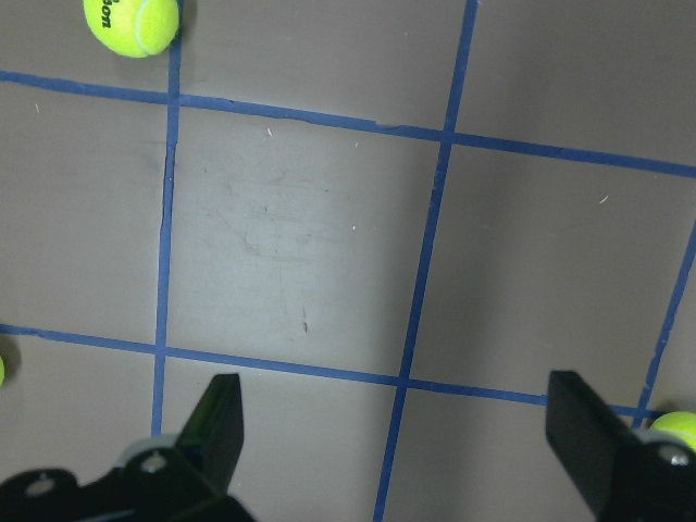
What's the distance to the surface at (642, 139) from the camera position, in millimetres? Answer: Depth: 440 mm.
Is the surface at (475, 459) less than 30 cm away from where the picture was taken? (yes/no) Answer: No.
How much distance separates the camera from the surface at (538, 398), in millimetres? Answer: The surface at (538, 398) sits about 505 mm away.
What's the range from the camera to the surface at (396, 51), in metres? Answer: 0.425 m, roughly.
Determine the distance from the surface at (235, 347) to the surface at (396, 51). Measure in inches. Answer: Roughly 12.2 in in a straight line.
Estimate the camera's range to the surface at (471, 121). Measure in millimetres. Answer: The surface at (471, 121) sits about 438 mm away.
